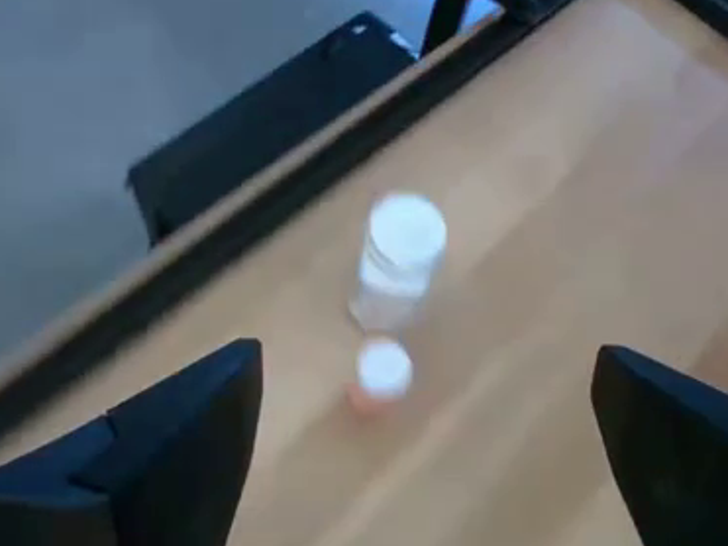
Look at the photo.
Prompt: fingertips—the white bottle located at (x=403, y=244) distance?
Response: 203 mm

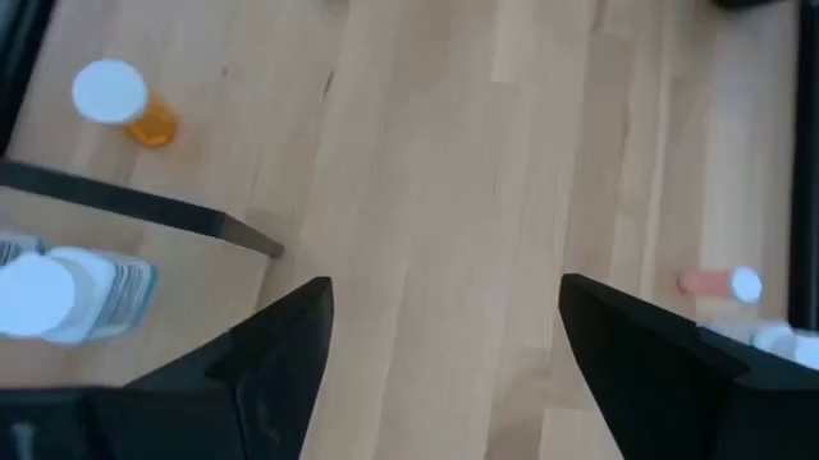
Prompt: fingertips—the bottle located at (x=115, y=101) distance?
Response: 287 mm

